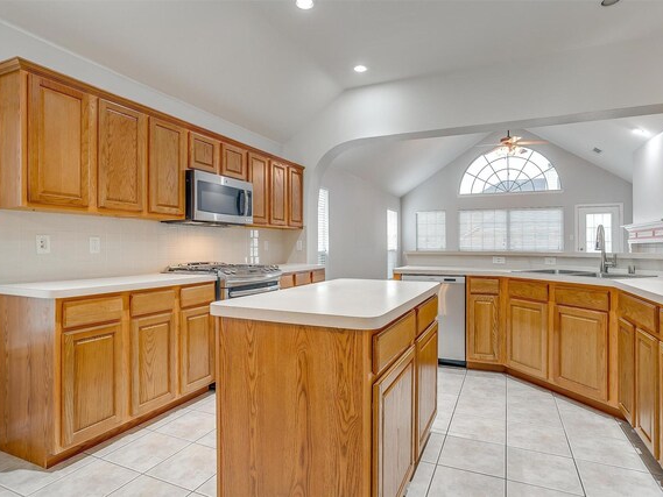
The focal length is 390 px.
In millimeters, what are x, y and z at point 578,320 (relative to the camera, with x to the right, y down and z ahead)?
(1731, 506, 2662)

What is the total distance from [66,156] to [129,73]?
103 cm

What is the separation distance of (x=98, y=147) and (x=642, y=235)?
6.82 meters

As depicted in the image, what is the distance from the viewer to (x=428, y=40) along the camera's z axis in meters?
3.19

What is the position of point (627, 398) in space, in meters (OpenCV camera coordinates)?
(1.74, 0.88, 2.22)

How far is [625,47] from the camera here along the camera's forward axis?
3.07 meters

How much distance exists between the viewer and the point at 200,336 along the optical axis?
2.84 meters

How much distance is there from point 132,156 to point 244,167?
1.19m

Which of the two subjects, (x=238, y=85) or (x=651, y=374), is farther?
(x=238, y=85)

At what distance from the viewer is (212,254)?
3.81 m

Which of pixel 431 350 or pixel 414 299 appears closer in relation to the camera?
pixel 414 299

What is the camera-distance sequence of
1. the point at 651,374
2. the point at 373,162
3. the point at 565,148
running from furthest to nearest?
the point at 565,148 → the point at 373,162 → the point at 651,374

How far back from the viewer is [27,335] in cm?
206

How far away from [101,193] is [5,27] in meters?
1.04

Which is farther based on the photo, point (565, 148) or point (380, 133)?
point (565, 148)

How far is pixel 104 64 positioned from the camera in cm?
280

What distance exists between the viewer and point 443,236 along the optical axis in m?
9.77

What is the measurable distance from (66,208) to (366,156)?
4780mm

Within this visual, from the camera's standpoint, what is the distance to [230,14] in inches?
112

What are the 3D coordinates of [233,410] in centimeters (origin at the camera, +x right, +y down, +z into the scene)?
(-35, 59, 142)

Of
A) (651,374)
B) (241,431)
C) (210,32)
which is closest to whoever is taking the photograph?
(241,431)

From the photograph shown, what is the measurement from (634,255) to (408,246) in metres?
7.20

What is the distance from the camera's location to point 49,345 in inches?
77.6
